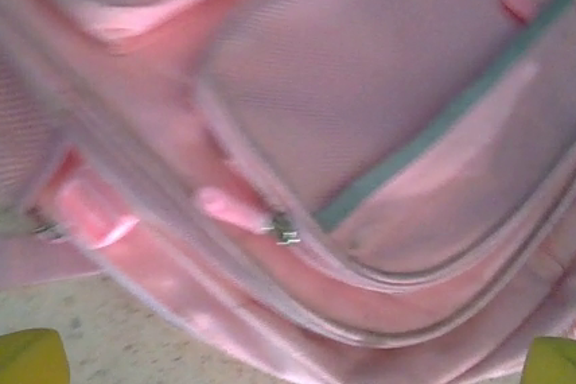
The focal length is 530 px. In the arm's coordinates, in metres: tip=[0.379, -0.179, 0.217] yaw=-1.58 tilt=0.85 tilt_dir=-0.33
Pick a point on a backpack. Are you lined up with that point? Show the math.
Backpack: pixel (284, 89)
Going straight down, the gripper lands at: (167, 349)
Error right in the picture ≈ 0.028 m
Error up in the picture ≈ 0.103 m
Picture right, in the arm's axes = (cos(yaw), sin(yaw)) = (cos(-1.58), sin(-1.58)) = (-0.009, -1.000)
Picture up, in the arm's axes = (-sin(yaw), cos(yaw)) = (1.000, -0.009)
Move = error right · picture right + error up · picture up = 0.028 · (-0.009, -1.000) + 0.103 · (1.000, -0.009) = (0.103, -0.029) m
Target = tip + move = (0.379, -0.179) + (0.103, -0.029) = (0.482, -0.208) m
Length of the move = √(0.103² + (-0.029)²) = 0.107 m
Lined up (within 0.02 m)? 0.107 ≥ 0.02, so no
